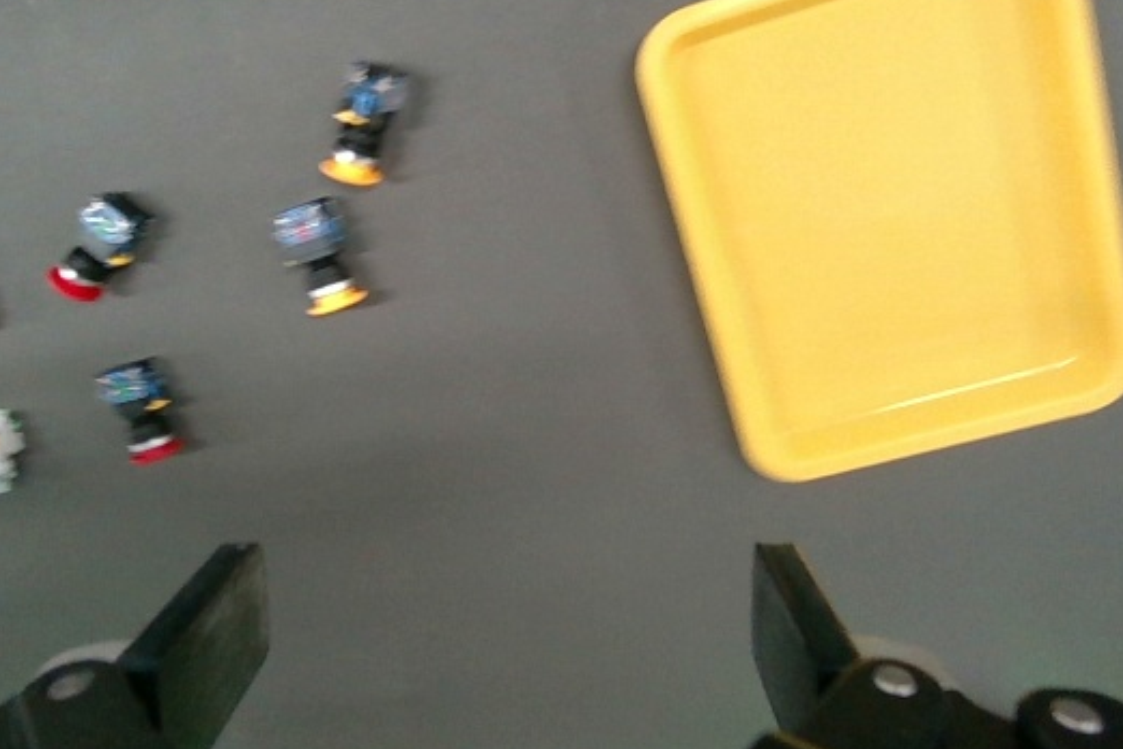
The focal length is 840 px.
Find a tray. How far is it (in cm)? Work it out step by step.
Pixel: (896, 181)
Edges: (682, 249), (1114, 141)
Apparent size = sqrt((1114 - 682)^2 + (249 - 141)^2) = 445 px
Physical size: about 27.7 cm
Distance from the camera = focal length * physical size / apparent size = 840 * 27.7 / 445 = 52.3 cm
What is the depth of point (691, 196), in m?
0.542
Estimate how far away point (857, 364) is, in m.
0.589
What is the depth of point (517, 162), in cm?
57.5
